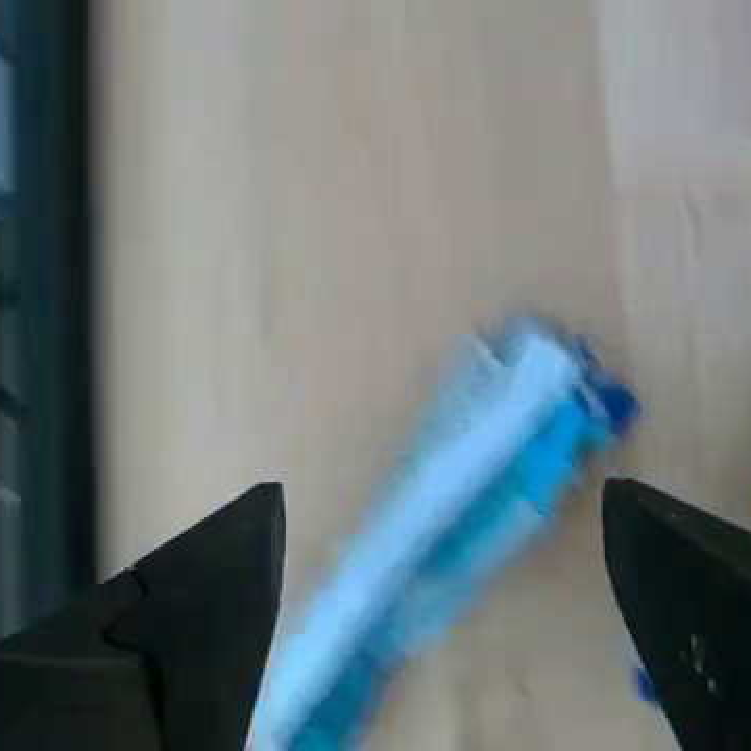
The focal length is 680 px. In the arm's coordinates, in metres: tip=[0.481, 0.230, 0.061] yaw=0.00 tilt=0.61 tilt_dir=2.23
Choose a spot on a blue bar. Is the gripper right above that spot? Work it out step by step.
Blue bar: at (434, 524)
Spot straight below the gripper: (508, 489)
Offset right in the picture ~ -0.017 m
Offset up in the picture ~ -0.008 m
Picture right, in the arm's axes = (cos(yaw), sin(yaw)) = (cos(0.00), sin(0.00)) = (1.000, 0.000)
Picture up, in the arm's axes = (-sin(yaw), cos(yaw)) = (0.000, 1.000)
Move = offset right * picture right + offset up * picture up = -0.017 * (1.000, 0.000) + (-0.008) * (0.000, 1.000) = (-0.017, -0.008) m
New position = tip + move = (0.481, 0.230) + (-0.017, -0.008) = (0.464, 0.222) m
Distance to move = sqrt((-0.017)**2 + (-0.008)**2) = 0.019 m
Lined up (within 0.02 m)? 0.019 < 0.02, so yes
